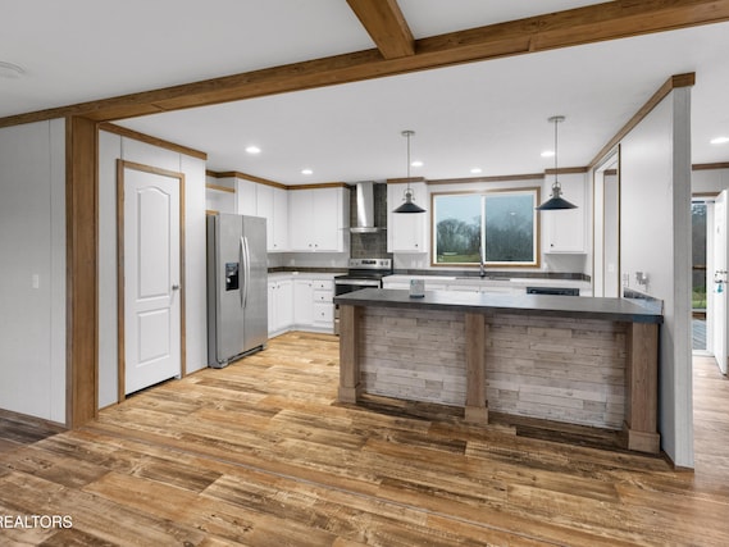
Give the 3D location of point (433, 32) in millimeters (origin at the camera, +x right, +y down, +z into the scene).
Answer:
(356, -1237, 2116)

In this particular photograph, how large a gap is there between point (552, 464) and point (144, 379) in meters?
3.54

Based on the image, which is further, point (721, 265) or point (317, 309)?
point (317, 309)

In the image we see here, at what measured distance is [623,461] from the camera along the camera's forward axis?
2.63 meters

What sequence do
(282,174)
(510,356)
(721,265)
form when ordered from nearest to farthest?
(510,356) → (721,265) → (282,174)

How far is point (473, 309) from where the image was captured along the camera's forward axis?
3113 mm

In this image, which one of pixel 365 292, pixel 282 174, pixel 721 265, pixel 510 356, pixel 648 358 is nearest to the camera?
pixel 648 358

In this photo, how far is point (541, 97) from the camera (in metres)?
2.98

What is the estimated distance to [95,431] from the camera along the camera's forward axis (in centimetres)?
313

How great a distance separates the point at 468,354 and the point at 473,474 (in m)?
0.97

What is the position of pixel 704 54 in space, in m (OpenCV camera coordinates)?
(1.90, -1.22, 2.30)

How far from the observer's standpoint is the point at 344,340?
3690mm

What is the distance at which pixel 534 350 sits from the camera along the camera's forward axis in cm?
321

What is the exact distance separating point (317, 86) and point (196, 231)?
8.50 ft

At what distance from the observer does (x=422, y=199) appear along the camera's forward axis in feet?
20.1

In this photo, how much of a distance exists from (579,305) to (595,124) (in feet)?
5.47

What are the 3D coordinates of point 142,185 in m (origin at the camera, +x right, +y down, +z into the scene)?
(-2.06, -0.82, 3.84)

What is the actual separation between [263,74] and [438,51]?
1075 millimetres

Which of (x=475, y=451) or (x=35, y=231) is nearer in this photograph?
(x=475, y=451)

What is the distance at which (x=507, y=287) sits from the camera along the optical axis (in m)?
5.56

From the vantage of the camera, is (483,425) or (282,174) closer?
(483,425)

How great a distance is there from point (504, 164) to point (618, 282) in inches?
79.8

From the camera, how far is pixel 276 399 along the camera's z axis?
3.75m
